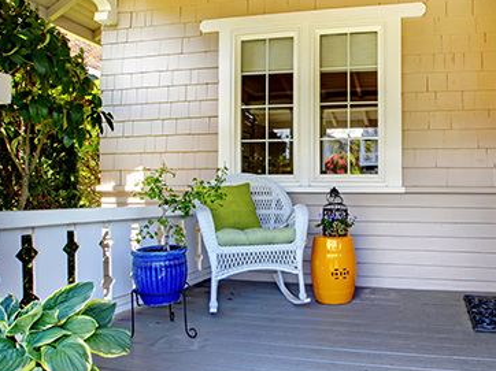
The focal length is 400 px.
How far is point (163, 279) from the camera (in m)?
2.176
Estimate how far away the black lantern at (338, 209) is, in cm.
293.6
